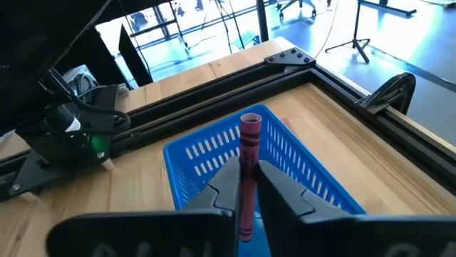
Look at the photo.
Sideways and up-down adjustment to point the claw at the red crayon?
Roughly 2 mm left and 25 mm up.
